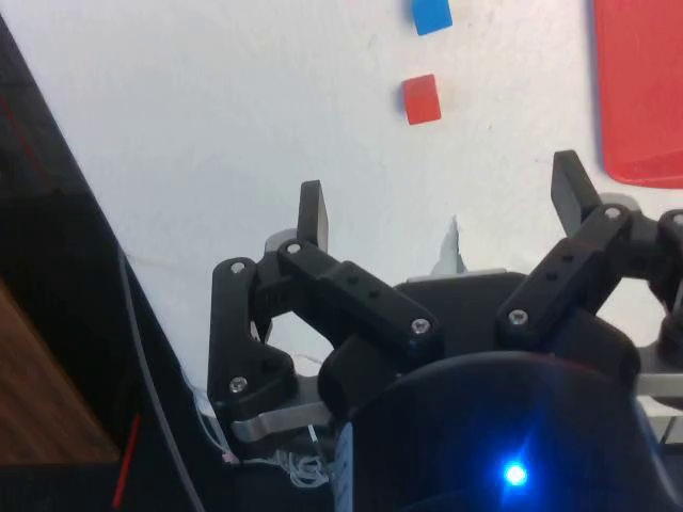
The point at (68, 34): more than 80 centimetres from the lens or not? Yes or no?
No.
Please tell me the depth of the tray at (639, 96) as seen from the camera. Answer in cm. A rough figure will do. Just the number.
57
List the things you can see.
I can see a red block, a blue block, a red tray, a white surface, cables, some wood and my black gripper.
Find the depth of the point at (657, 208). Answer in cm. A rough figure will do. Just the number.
66
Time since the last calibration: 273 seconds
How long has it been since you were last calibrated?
273 seconds
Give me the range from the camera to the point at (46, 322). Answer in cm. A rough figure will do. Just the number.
148
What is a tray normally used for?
A tray is normally used for holding or carrying things.
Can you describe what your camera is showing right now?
My black gripper is open above a white surface, with a glowing blue light on its body. Ahead of it are a small red block and a small blue block, with part of a red tray to the right. Past the left edge of the surface it is dark, with some cables and a piece of wood visible.
